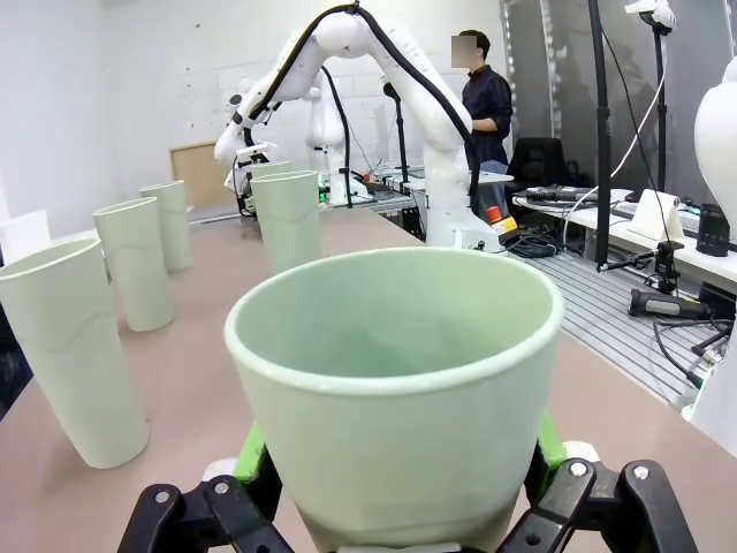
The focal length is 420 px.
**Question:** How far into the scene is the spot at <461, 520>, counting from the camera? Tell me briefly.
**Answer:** Roughly 81 mm from the viewpoint.

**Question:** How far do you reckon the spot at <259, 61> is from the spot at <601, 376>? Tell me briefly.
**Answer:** 4031 mm

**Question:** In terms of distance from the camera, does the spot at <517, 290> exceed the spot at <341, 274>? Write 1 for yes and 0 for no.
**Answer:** 0

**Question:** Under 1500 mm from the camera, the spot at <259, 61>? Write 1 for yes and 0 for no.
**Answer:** 0

